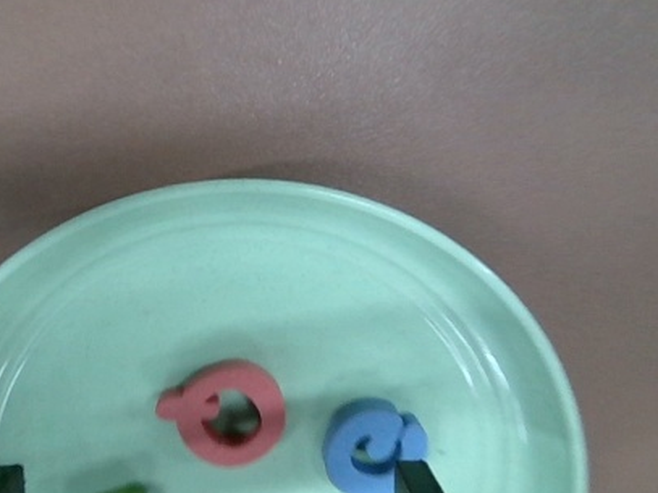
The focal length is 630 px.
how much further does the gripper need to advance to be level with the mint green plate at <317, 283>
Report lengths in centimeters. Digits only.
2.5
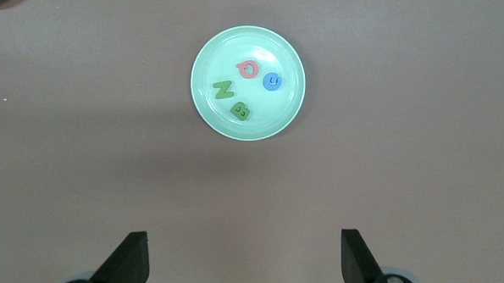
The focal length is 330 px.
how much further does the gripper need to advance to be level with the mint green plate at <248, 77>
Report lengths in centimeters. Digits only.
43.3
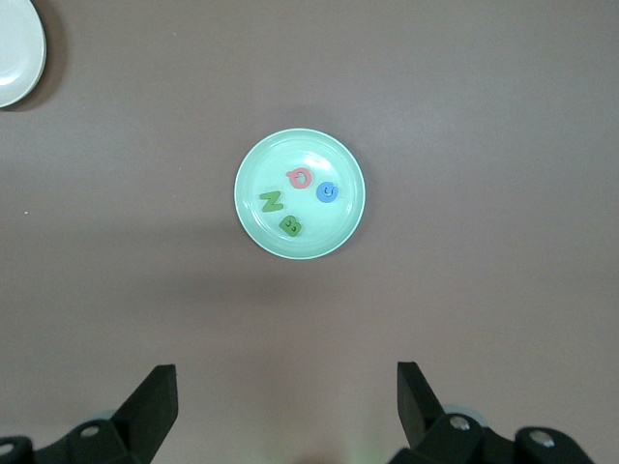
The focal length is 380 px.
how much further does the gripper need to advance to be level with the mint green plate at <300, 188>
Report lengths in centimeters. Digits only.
43.4
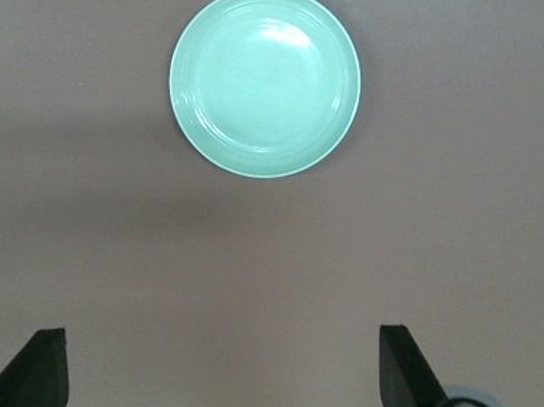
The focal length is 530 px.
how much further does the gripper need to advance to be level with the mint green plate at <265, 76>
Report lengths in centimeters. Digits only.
41.8
